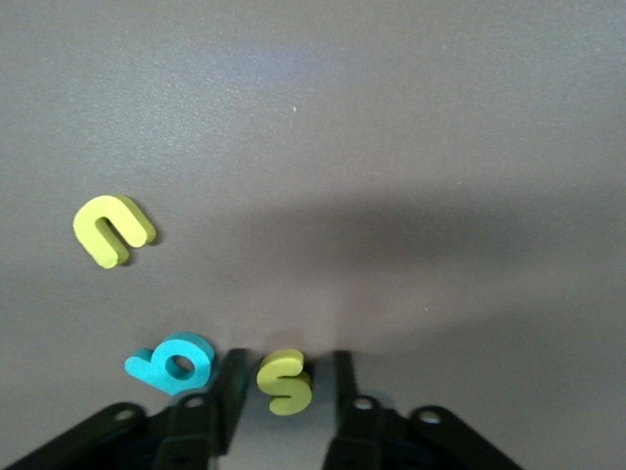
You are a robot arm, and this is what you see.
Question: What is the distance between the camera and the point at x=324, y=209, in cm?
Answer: 14.5 cm

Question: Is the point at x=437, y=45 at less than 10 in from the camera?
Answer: Yep

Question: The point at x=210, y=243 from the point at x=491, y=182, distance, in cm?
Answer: 11.0 cm

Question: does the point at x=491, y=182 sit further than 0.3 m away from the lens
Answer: Nope

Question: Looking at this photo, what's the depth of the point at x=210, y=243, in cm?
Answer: 14.8 cm

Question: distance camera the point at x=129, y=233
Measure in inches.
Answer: 5.5 in

